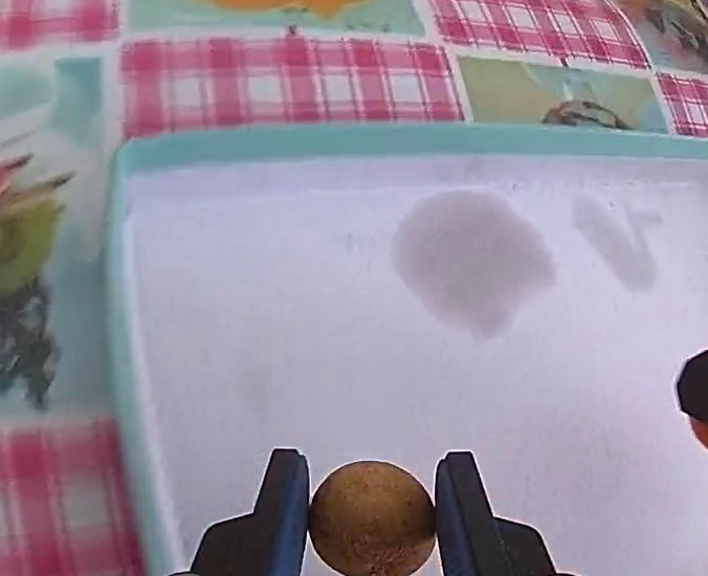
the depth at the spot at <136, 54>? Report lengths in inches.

~7.7 in

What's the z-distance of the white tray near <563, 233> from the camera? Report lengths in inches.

~8.8 in

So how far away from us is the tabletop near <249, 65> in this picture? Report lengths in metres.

~0.206 m

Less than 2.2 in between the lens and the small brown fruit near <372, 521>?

no

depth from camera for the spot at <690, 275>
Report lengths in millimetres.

~240 mm

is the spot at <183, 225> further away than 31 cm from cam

no

